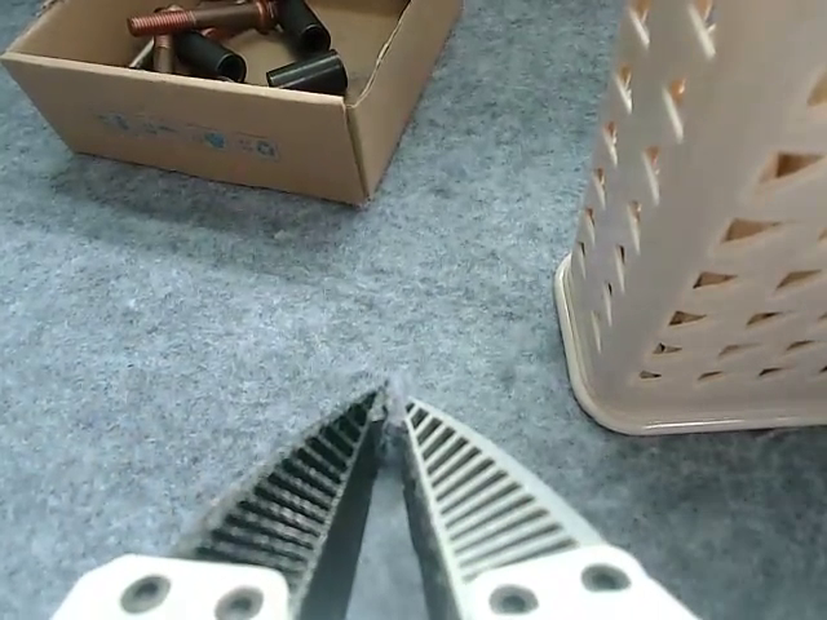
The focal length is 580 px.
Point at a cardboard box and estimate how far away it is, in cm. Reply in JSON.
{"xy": [234, 129], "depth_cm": 22.3}
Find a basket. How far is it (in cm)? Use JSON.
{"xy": [698, 233], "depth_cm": 10.8}
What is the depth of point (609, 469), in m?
0.18
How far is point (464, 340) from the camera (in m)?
0.20
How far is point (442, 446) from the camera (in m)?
0.11
